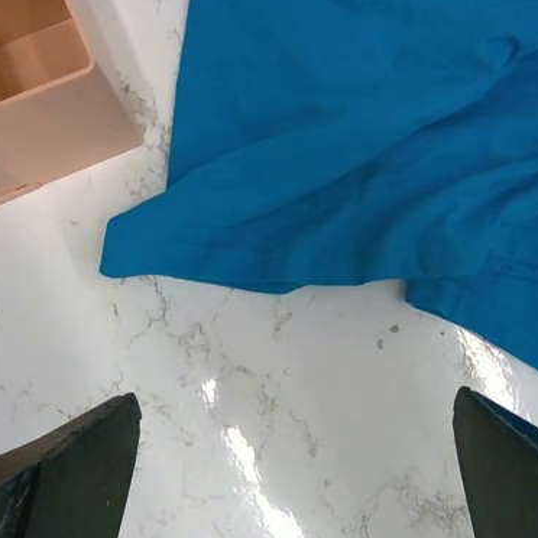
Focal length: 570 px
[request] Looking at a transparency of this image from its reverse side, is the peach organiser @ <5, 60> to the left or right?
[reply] right
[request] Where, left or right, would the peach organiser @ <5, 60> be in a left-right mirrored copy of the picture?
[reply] right
